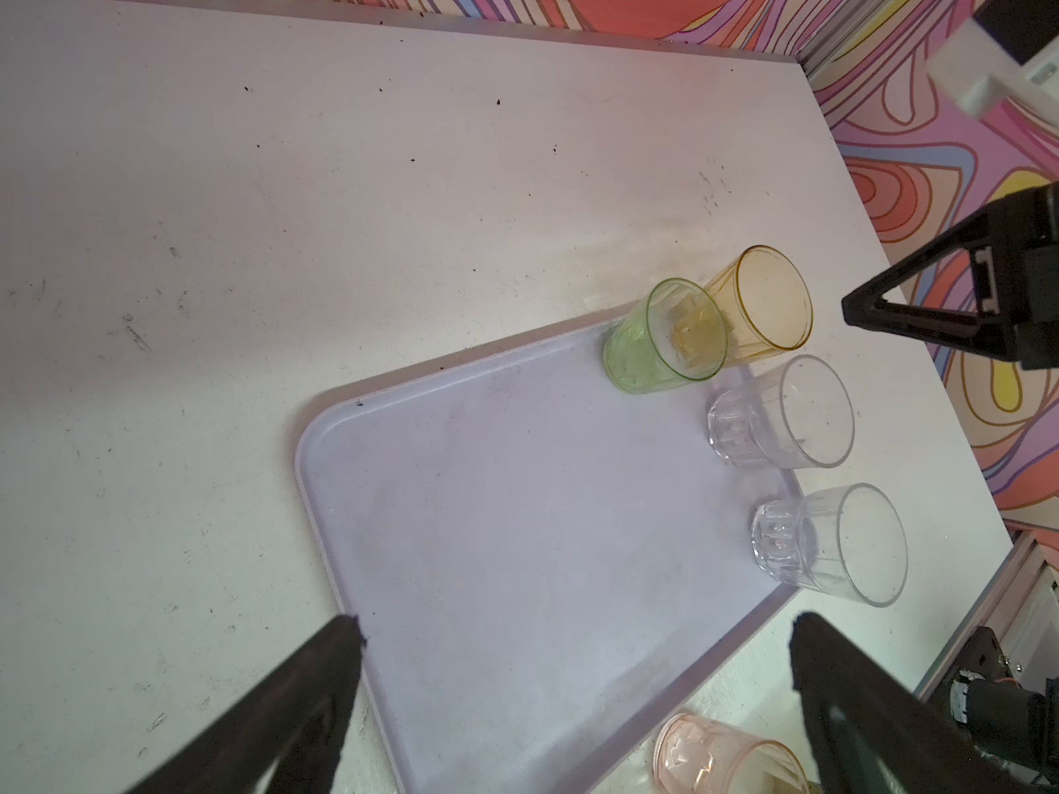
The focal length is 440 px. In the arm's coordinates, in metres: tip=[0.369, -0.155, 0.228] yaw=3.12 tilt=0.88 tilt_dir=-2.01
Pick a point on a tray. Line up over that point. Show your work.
Tray: at (529, 511)
Where the gripper would land: (422, 581)
Gap right in the picture ≈ 0.069 m
Gap up in the picture ≈ 0.041 m
Picture right, in the arm's axes = (cos(yaw), sin(yaw)) = (cos(3.12), sin(3.12)) = (-1.000, 0.022)
Picture up, in the arm's axes = (-sin(yaw), cos(yaw)) = (-0.022, -1.000)
Move = gap right · picture right + gap up · picture up = 0.069 · (-1.000, 0.022) + 0.041 · (-0.022, -1.000) = (-0.070, -0.039) m
New position = tip + move = (0.369, -0.155) + (-0.070, -0.039) = (0.299, -0.194) m
Length of the move = √((-0.070)² + (-0.039)²) = 0.080 m
Already lined up (within 0.02 m)? 0.080 ≥ 0.02, so no
